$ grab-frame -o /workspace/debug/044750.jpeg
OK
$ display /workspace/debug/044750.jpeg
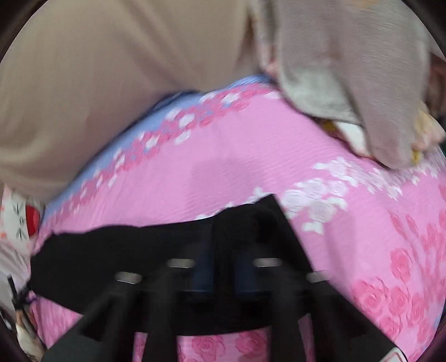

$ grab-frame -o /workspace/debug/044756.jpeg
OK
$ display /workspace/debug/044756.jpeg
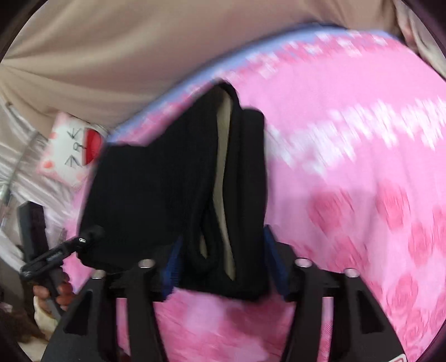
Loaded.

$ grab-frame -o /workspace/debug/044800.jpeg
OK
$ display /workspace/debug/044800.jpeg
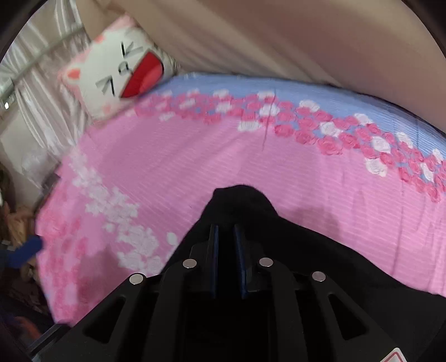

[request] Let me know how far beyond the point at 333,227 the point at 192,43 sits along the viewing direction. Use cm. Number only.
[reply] 19.0
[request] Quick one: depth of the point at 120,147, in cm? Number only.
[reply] 30.6
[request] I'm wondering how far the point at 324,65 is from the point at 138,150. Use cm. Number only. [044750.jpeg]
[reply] 37.0
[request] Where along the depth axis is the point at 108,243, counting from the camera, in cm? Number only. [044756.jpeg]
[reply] 17.8
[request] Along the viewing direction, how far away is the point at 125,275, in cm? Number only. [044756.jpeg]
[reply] 6.9
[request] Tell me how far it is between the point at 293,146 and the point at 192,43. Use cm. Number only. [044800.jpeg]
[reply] 37.7
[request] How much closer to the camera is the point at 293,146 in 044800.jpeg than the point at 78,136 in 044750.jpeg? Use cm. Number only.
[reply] 12.7
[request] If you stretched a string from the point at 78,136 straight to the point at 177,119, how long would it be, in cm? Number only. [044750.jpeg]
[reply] 29.1
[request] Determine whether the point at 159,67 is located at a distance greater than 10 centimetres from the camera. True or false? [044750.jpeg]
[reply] True
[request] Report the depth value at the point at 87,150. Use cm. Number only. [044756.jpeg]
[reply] 61.3
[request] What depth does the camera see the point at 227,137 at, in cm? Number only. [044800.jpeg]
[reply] 23.7
